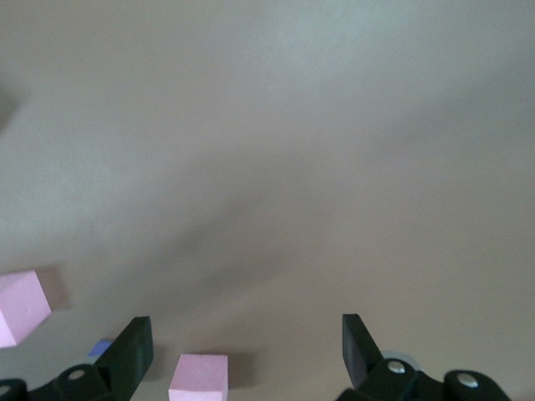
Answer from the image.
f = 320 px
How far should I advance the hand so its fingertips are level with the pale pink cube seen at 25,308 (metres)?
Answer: Roughly 0.203 m ahead of the tips.
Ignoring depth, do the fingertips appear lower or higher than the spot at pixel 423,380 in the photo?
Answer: In the photo, the fingertips appear higher than the spot at pixel 423,380.
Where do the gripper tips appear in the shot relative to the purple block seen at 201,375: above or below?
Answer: The gripper tips appear above the purple block seen at 201,375 in the shot.
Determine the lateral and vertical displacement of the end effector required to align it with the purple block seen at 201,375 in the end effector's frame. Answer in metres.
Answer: It's 0.072 m left and 0.183 m down.
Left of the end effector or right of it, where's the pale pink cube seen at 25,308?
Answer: Left, judging by the image.
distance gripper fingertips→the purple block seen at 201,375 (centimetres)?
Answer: Looks like 29.3 cm.
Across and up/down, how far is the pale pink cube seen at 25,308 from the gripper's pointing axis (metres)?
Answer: You'd move 0.271 m left and 0.088 m down.
